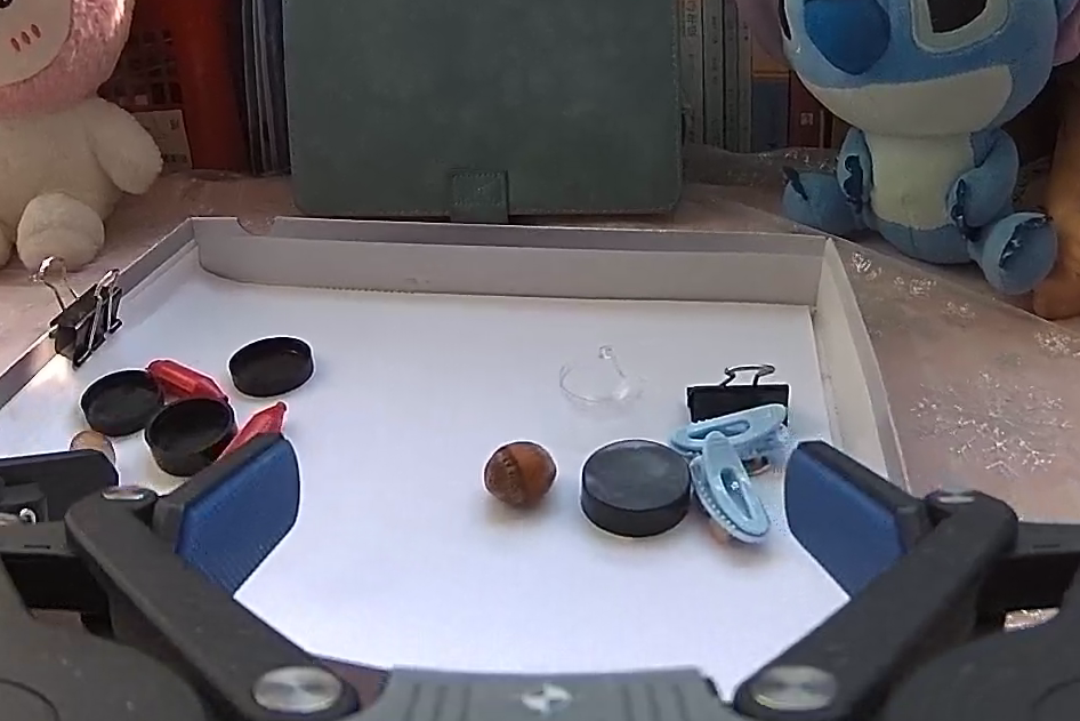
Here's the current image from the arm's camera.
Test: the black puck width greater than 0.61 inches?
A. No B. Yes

B.

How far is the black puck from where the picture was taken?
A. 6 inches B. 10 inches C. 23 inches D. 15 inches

B.

